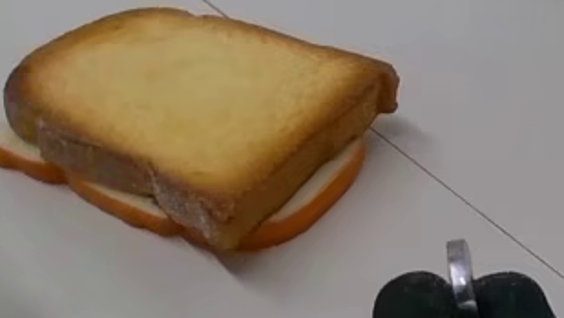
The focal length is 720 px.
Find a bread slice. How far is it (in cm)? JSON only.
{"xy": [207, 116], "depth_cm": 26.1}
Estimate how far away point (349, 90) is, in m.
0.278
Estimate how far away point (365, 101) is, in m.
0.282
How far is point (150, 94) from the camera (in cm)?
26.9
